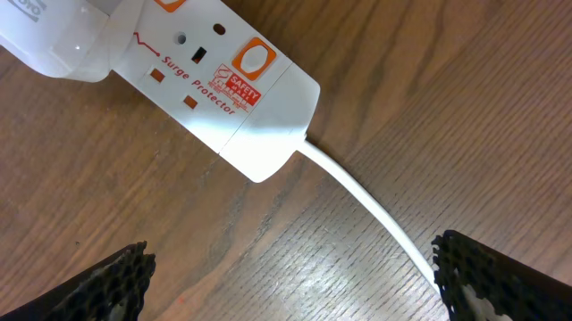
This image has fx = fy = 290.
Before approaching the orange switch at 255,58, how far must I move horizontally and vertically to be lined up in centimeters? Roughly is fine.

left by 2 cm; up by 6 cm

How far does the arm still need to advance before the fingertips are even with the orange switch at 255,58 in centimeters? Roughly is fine.

~9 cm

